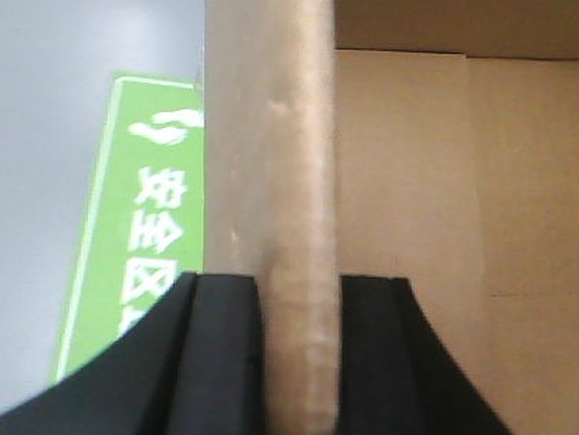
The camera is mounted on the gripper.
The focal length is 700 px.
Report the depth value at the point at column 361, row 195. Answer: ~34.7cm
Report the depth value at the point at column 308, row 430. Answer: ~8.8cm
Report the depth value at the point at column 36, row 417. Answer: ~7.5cm
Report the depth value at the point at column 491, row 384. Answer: ~34.0cm
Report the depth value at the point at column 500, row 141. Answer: ~36.8cm
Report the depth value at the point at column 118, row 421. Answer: ~7.4cm
